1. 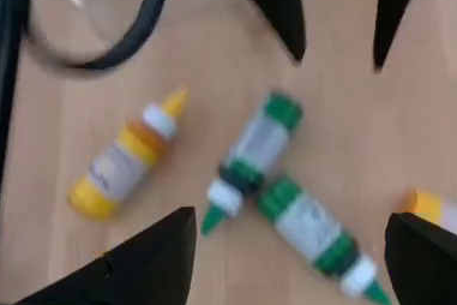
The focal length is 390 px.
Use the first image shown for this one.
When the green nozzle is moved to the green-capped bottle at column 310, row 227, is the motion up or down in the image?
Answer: up
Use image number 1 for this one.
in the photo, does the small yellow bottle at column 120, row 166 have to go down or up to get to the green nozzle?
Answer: down
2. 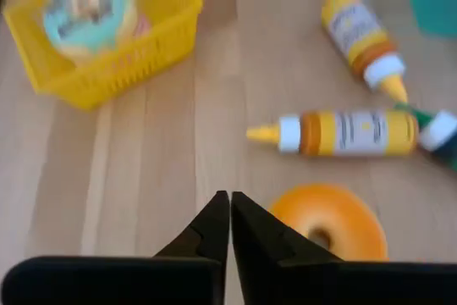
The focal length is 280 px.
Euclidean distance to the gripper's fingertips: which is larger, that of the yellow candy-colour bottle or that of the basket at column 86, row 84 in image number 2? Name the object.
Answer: yellow candy-colour bottle
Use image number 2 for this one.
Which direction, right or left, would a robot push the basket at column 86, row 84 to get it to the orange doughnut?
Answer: right
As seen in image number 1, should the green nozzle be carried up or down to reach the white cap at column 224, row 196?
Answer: up
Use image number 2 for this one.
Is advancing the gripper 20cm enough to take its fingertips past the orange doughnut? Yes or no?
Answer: Yes
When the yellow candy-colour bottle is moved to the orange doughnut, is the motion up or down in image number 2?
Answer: down
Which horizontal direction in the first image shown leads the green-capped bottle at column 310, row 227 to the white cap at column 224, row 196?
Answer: left
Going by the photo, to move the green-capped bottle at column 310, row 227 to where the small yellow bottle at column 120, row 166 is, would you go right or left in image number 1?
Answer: left
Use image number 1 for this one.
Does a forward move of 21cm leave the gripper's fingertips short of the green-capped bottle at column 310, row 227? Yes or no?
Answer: No
